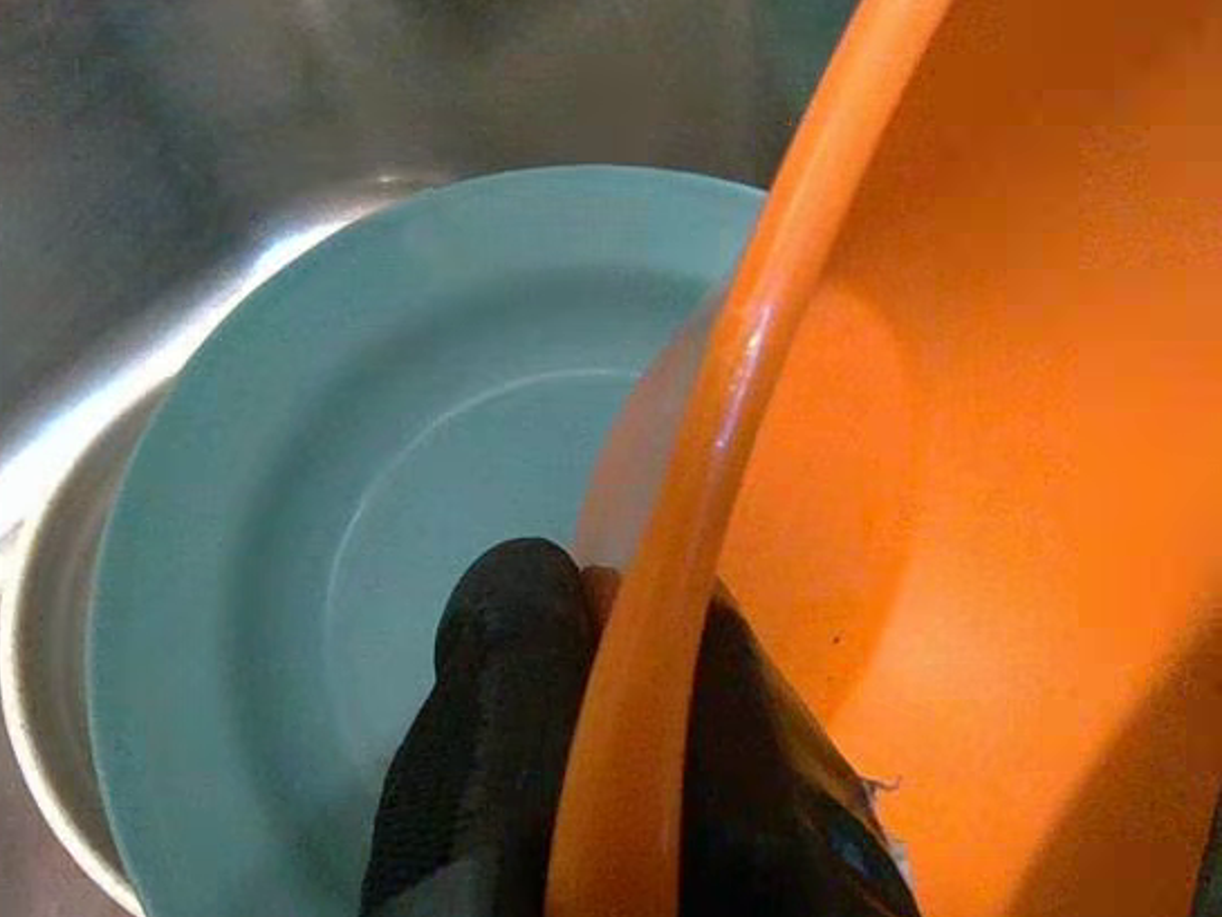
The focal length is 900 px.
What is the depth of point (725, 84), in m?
0.243
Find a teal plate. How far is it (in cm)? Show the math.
Position in the image: (301, 545)
Opposite edges: (146, 909), (534, 170)
Apparent size = √((534 − 146)² + (909 − 170)²) = 835 px
Real size ≈ 19.5 cm
Distance from the camera = focal length × real size ÷ apparent size = 900 × 19.5 ÷ 835 = 21.0 cm
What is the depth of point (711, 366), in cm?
6.0
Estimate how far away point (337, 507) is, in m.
0.215
